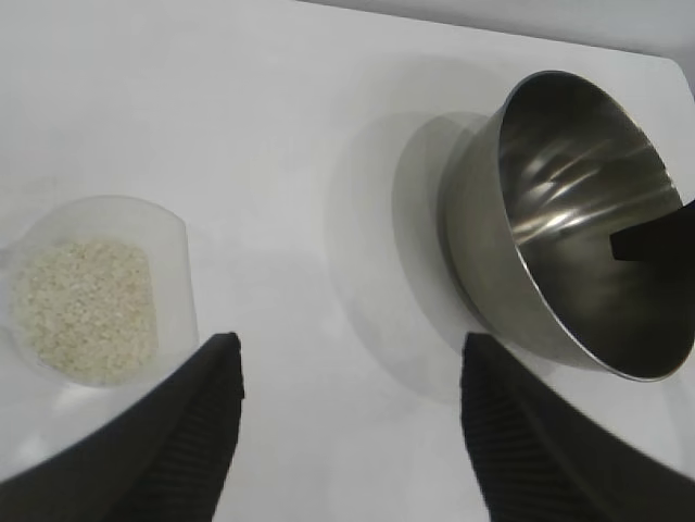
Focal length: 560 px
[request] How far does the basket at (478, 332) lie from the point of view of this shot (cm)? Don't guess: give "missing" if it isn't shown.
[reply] missing
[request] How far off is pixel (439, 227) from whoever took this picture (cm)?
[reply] 41.0
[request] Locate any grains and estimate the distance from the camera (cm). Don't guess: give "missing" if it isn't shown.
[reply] (81, 310), 21.9 cm
